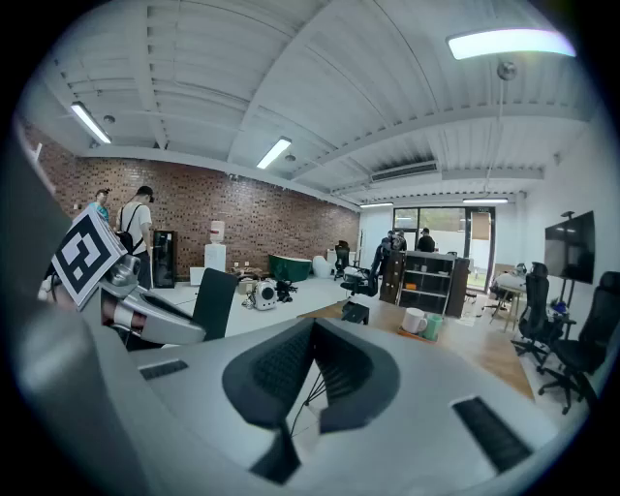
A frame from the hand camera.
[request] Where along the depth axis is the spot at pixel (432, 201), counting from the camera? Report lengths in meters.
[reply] 3.5m.
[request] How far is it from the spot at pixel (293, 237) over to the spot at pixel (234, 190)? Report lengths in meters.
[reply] 1.9m.
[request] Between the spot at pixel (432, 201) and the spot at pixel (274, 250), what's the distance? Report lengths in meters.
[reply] 4.7m.
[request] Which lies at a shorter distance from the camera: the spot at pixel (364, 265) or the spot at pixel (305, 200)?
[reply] The spot at pixel (305, 200).
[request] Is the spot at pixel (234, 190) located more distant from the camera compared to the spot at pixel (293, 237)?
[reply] No.
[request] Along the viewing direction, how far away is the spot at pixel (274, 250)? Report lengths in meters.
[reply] 3.6m.
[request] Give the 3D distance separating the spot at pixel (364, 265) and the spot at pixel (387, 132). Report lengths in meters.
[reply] 4.4m.
